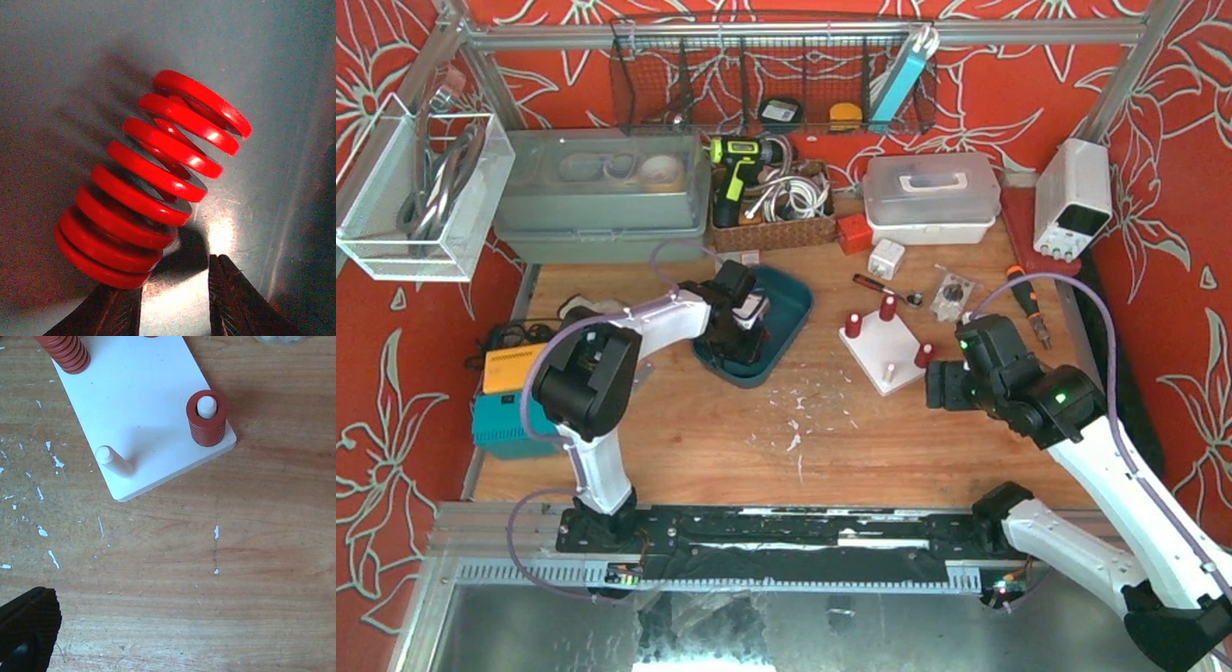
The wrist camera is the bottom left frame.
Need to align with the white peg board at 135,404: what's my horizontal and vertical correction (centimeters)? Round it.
That's 6 centimeters to the left and 1 centimeter up.
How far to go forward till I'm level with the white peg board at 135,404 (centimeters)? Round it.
Estimated 22 centimeters.
